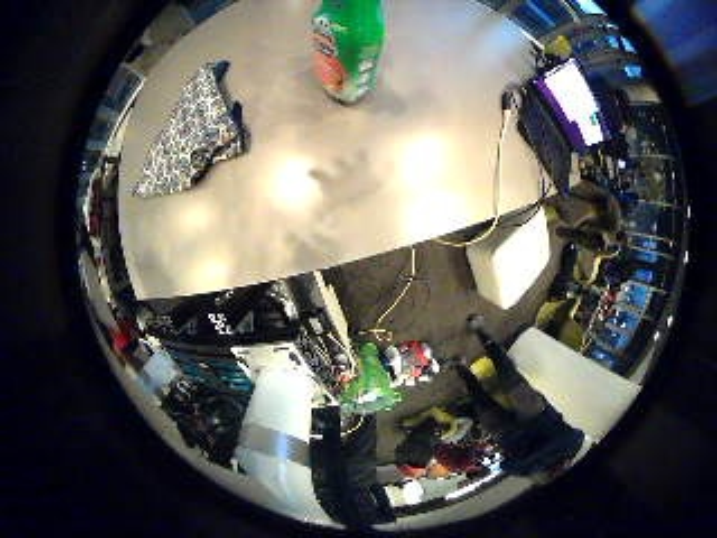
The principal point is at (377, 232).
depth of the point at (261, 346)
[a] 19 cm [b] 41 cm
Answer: a
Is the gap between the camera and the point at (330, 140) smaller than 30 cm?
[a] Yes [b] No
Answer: a
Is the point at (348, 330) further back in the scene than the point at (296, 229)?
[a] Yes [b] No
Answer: a
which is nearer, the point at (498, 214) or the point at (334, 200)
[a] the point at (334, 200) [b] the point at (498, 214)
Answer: a
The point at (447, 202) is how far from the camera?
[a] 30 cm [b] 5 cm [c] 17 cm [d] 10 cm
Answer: a
